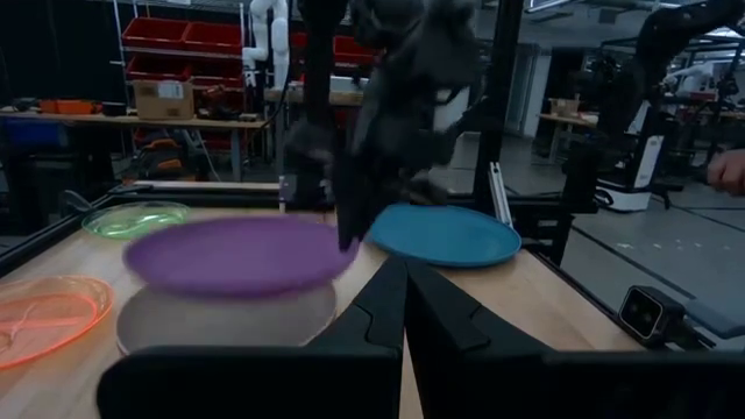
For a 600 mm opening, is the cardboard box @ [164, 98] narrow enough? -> Yes.
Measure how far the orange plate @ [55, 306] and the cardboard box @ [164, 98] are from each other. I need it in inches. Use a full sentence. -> The distance from the orange plate @ [55, 306] to the cardboard box @ [164, 98] is 119.1 in.
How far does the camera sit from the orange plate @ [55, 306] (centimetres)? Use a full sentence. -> In camera coordinates, the orange plate @ [55, 306] has a depth of 40.7 cm.
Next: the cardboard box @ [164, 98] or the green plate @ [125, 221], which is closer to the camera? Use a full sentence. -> Looking at the cardboard box @ [164, 98] and the green plate @ [125, 221], what sits nearer the lens is the green plate.
